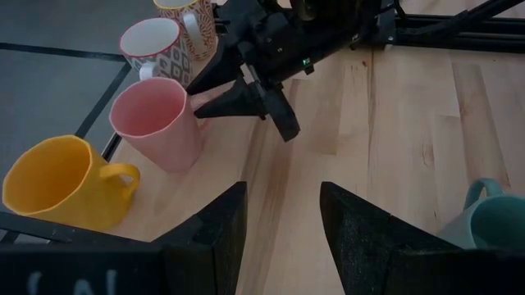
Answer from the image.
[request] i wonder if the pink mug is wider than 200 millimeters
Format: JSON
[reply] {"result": false}
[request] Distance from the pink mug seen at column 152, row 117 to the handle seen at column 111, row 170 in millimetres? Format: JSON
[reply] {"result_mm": 94}
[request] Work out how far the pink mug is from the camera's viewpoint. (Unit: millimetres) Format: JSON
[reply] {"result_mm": 343}
